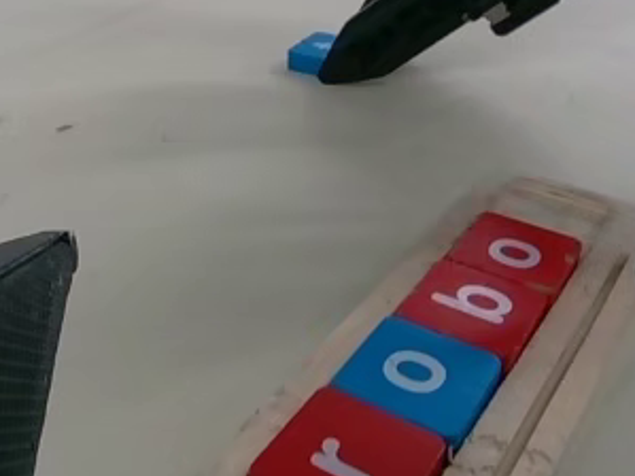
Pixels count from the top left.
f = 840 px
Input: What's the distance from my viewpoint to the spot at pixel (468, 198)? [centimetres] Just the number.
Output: 28.7
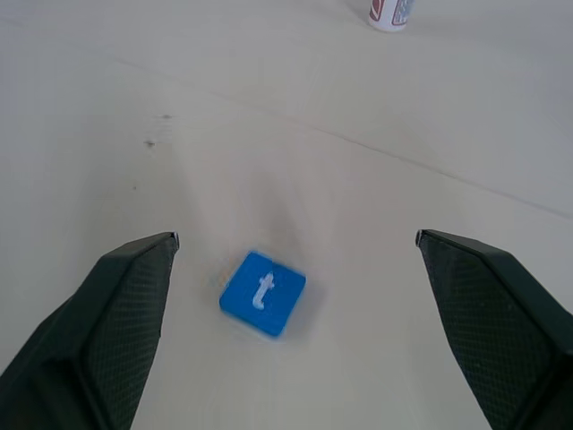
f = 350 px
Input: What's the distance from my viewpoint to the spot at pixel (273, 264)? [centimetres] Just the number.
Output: 19.4
